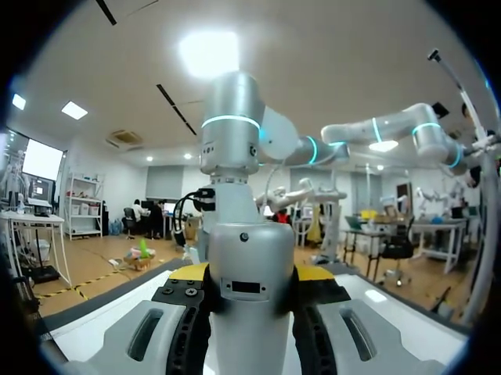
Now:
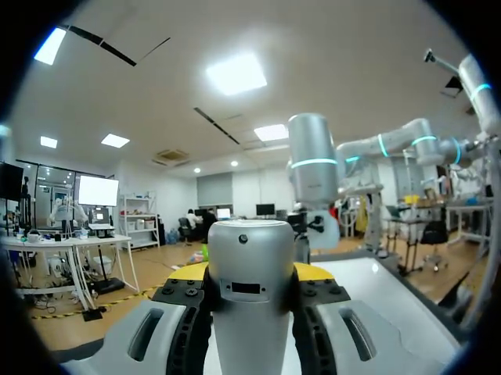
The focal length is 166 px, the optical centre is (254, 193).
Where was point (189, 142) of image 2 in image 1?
[145, 124]
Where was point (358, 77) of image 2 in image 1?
[337, 82]
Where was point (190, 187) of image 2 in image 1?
[140, 176]
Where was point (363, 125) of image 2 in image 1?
hidden
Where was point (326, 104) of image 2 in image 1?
[296, 105]
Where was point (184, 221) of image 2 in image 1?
[129, 211]
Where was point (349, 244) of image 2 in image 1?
[301, 254]
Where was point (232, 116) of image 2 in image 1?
[194, 101]
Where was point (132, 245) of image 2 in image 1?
[74, 232]
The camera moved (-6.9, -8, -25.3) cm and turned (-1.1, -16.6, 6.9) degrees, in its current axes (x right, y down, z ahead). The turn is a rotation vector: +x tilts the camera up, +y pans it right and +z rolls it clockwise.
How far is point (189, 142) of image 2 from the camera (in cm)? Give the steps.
Same point in image 1: (145, 124)
Lens distortion: too large to triangulate
Estimated depth ≈ 345.8 cm
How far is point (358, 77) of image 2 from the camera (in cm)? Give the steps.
Same point in image 1: (337, 82)
Lens distortion: too large to triangulate
Estimated depth ≈ 153.4 cm
